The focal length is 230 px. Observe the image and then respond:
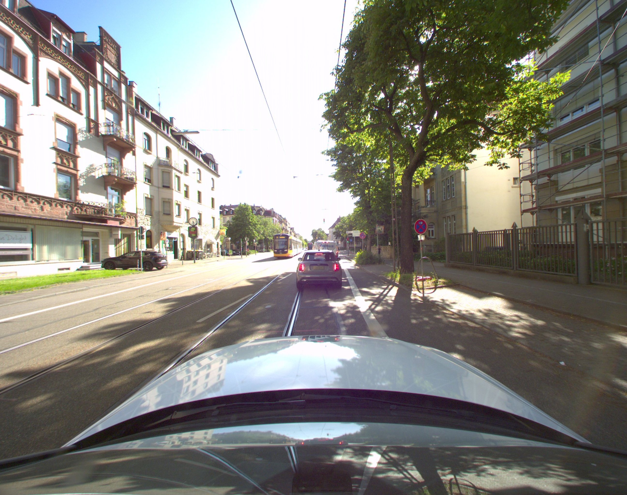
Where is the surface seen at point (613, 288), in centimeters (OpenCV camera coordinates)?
(840, 118, 666)

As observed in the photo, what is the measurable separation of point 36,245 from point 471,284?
24.3 meters

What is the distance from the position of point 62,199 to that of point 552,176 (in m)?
32.2

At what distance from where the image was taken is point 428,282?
9062 millimetres

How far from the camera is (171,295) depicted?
789cm

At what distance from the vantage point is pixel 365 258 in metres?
20.1

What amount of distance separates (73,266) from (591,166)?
32940 millimetres

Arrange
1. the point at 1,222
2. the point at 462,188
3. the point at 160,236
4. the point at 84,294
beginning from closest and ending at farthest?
the point at 84,294 → the point at 1,222 → the point at 462,188 → the point at 160,236

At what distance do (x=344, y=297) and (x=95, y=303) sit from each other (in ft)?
25.4

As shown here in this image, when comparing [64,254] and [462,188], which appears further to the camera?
[462,188]

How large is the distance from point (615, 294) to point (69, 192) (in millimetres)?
29394

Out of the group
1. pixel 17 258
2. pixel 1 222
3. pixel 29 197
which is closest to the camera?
pixel 1 222

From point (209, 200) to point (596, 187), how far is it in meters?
43.6

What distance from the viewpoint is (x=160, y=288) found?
31.9 feet

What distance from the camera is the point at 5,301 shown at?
7.96 meters

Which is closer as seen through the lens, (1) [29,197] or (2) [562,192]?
(2) [562,192]

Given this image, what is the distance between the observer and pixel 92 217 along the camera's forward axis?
18.2 m

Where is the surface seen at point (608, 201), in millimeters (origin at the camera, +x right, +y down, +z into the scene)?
(14096, -2160, 11403)

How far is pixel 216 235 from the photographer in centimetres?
4274

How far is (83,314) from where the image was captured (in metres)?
5.78

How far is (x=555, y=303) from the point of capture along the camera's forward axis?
5546 millimetres

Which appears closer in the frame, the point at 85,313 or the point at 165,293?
the point at 85,313

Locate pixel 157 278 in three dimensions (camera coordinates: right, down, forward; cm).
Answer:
(-961, 192, 1402)
